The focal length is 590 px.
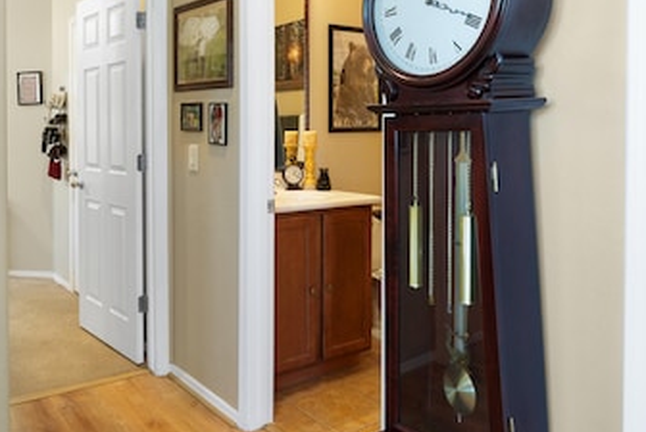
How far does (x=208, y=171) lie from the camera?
2858mm

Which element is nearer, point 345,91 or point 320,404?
point 320,404

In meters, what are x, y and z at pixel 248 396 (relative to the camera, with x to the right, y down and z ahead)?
(-0.35, 0.80, 2.76)

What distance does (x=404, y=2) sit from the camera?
1.55 meters

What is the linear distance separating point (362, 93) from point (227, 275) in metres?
1.85

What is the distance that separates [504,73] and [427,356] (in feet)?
2.51

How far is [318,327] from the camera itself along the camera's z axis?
126 inches

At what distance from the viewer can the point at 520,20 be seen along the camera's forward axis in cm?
139

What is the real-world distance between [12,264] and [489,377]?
496 centimetres

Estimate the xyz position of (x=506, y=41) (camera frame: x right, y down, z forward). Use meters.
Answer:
(0.41, -0.41, 1.39)

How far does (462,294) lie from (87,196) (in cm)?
288

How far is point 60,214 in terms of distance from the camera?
5.08 meters

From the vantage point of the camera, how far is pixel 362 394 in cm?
320

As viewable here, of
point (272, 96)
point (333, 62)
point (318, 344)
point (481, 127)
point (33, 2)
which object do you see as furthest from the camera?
point (33, 2)

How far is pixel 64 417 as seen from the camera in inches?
111

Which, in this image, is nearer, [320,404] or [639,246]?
[639,246]

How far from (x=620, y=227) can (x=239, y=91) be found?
1.65m

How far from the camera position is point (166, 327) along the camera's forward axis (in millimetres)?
3252

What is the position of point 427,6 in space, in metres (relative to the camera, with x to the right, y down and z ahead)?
(0.26, -0.54, 1.50)

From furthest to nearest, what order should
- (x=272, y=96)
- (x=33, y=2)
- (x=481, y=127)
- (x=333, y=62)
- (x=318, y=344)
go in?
1. (x=33, y=2)
2. (x=333, y=62)
3. (x=318, y=344)
4. (x=272, y=96)
5. (x=481, y=127)

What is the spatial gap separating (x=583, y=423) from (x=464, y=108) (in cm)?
80

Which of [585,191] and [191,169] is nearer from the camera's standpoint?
[585,191]

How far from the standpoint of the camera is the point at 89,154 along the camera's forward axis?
3641 mm
